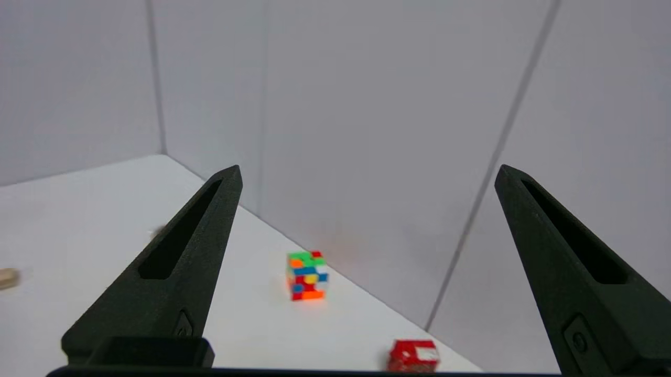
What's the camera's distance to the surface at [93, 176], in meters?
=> About 0.822 m from the camera.
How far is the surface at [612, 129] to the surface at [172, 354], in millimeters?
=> That's roughly 431 mm.
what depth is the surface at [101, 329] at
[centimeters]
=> 6.6 cm from the camera.
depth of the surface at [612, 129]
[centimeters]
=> Looks like 34.6 cm.
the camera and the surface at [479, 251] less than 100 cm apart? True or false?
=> True.
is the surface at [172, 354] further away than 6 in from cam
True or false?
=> False.
